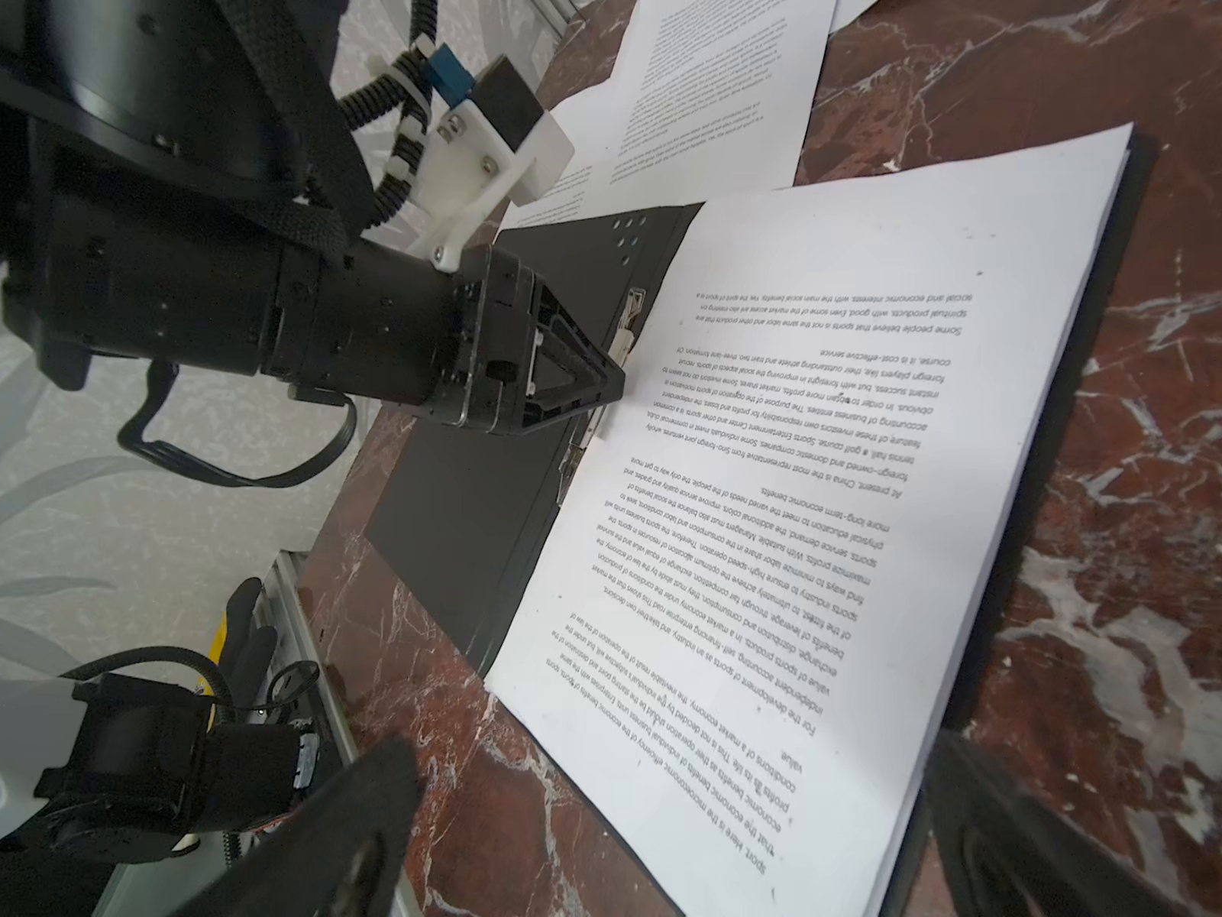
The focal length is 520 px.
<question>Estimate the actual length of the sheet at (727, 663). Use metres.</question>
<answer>Probably 0.299 metres.</answer>
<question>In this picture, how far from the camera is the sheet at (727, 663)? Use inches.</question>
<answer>It's roughly 8.3 inches from the lens.</answer>
